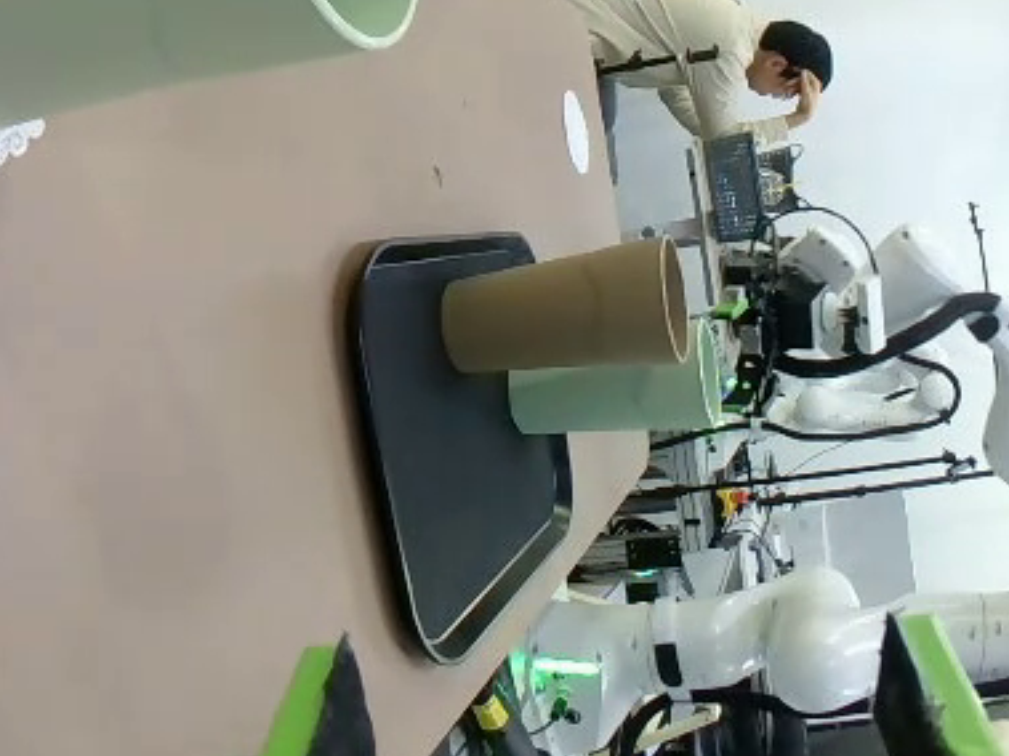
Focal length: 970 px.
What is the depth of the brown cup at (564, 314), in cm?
62.6
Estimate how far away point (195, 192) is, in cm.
39.4
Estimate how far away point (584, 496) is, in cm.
94.3
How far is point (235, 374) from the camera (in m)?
0.412
